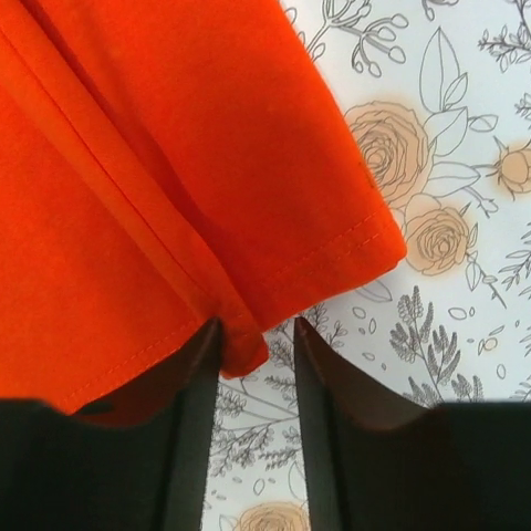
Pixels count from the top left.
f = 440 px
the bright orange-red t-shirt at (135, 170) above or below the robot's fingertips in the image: above
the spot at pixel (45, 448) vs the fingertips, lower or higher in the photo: lower
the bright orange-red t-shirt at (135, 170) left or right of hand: left
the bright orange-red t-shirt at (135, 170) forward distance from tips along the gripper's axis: 3 cm
